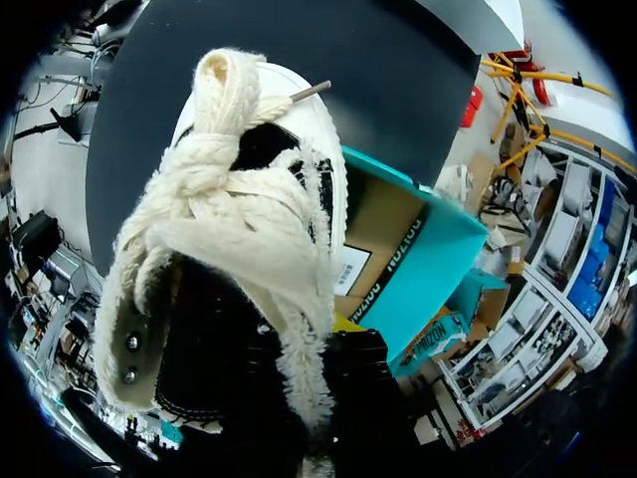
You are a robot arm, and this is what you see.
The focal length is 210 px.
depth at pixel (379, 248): 393 millimeters.
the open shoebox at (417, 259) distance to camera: 346 millimeters.
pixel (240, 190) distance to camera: 63 millimeters.
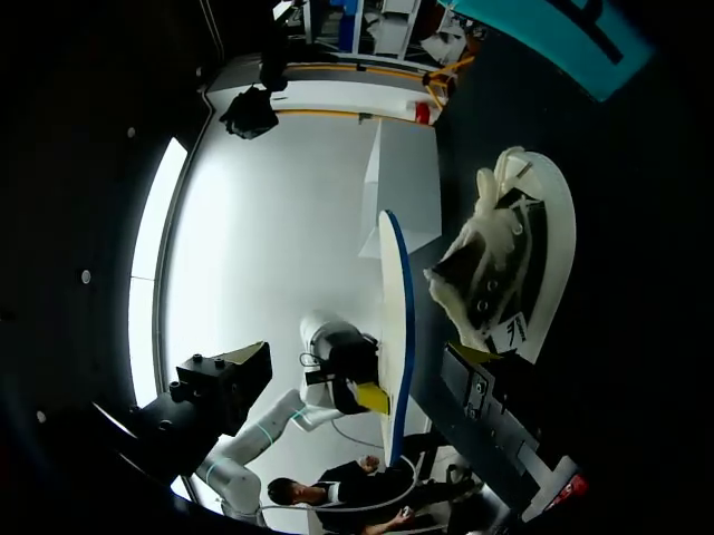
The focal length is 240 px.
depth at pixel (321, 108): 1991 millimeters.
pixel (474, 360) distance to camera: 82 millimeters.
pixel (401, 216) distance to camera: 459 millimeters.
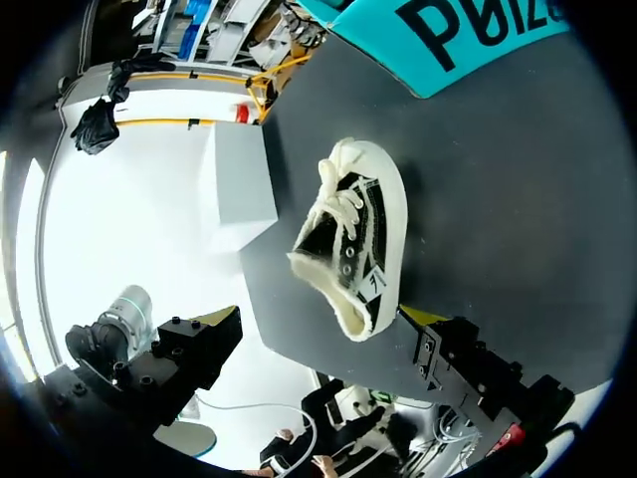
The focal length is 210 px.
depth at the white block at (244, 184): 458 millimeters.
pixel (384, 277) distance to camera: 230 millimeters.
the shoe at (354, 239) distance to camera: 215 millimeters.
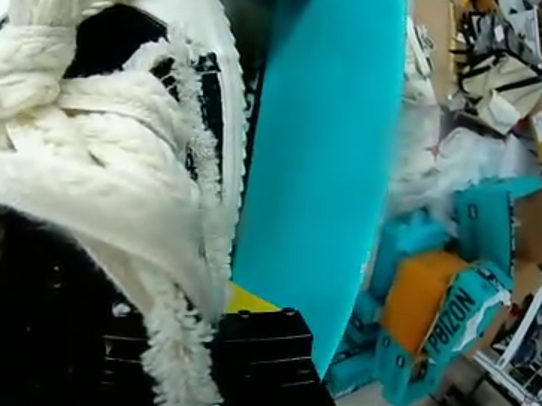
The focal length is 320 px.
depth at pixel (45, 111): 50 millimeters.
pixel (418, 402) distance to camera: 1266 millimeters.
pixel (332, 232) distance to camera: 153 millimeters.
